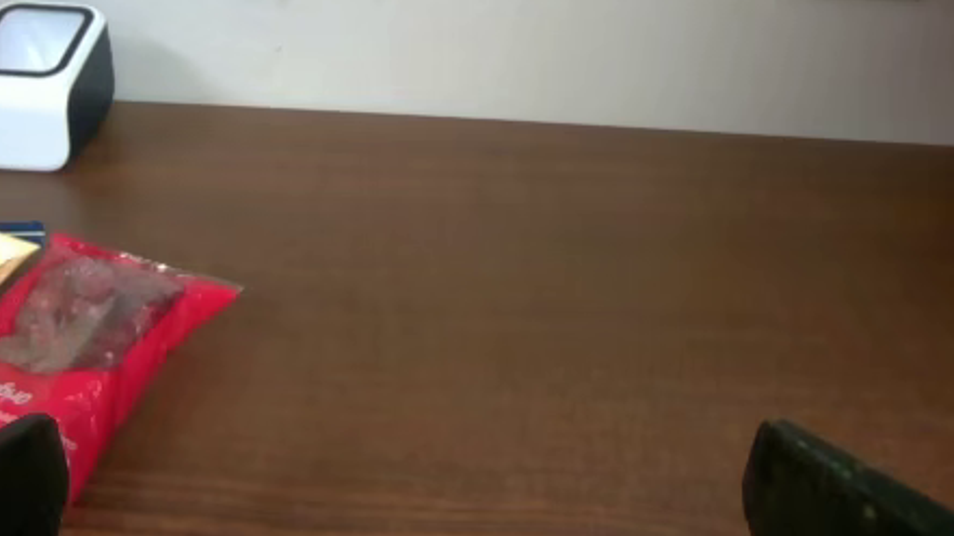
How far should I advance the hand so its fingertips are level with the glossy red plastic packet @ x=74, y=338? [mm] 183 mm
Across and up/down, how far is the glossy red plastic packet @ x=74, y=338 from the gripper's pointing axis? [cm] 14.6 cm to the left, then 11.5 cm down
